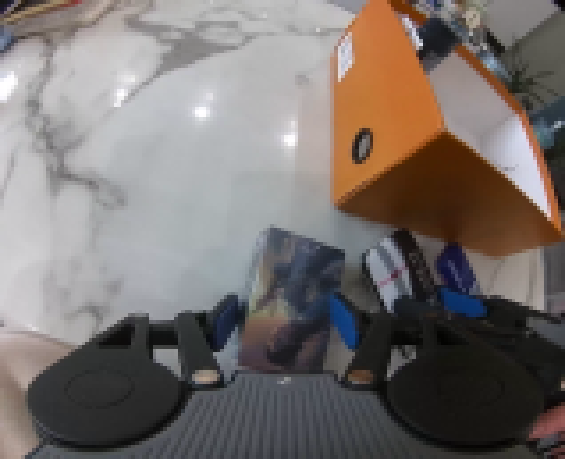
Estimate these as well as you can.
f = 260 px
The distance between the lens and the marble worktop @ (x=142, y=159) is 0.164 metres.
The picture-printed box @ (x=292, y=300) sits 0.138 metres from the camera.
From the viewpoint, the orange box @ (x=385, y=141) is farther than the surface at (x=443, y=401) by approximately 0.102 metres.
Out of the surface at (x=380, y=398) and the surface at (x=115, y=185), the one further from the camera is the surface at (x=115, y=185).
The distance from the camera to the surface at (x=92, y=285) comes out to 0.134 metres.
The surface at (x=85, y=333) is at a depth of 0.124 metres.
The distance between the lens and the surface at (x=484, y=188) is 0.137 metres.
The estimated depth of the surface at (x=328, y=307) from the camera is 0.142 metres.
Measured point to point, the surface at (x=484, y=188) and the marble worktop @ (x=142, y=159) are 0.238 metres apart.
